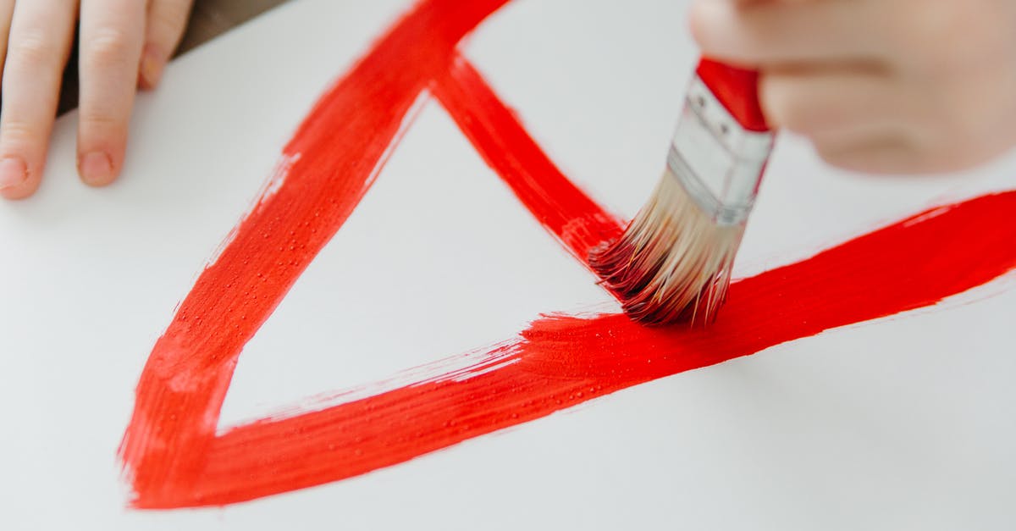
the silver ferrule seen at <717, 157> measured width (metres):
0.027
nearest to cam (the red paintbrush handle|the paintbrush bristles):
red paintbrush handle
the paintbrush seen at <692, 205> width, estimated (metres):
0.025
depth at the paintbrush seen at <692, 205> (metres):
0.322
